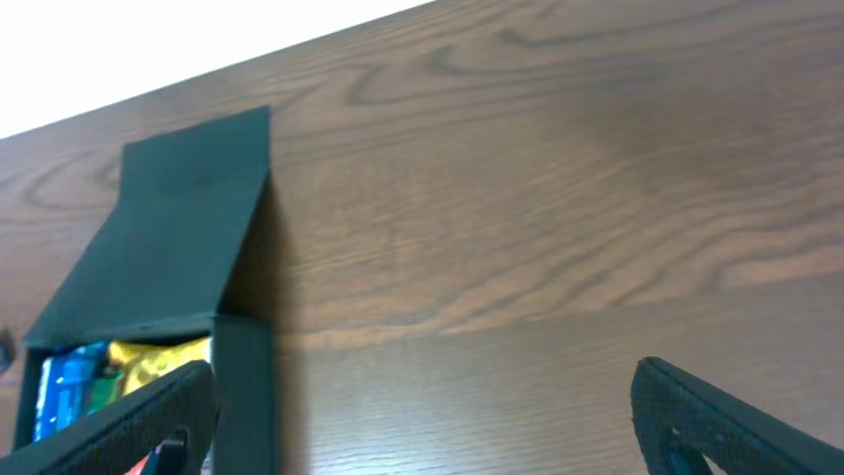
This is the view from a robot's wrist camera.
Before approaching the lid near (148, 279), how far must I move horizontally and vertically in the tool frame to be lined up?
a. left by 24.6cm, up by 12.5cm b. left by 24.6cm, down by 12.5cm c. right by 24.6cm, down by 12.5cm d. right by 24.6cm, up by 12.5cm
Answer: b
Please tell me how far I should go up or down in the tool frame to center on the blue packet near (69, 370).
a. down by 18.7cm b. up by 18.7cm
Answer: a
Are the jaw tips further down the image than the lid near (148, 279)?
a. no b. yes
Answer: b
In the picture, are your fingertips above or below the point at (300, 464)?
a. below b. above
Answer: b
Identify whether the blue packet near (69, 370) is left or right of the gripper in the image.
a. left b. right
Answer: a
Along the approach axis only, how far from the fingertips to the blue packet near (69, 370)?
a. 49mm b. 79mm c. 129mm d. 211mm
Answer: d
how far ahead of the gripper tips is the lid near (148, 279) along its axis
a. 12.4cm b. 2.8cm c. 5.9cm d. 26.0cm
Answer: d
